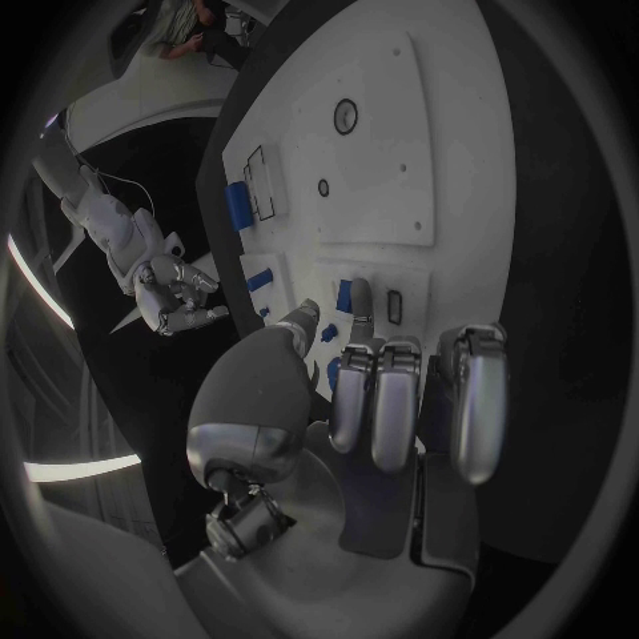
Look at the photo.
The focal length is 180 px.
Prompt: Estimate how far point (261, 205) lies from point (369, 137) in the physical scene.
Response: 0.142 meters

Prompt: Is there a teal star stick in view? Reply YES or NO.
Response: NO

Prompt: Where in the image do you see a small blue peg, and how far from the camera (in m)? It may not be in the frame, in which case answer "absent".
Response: (344, 294), 0.141 meters

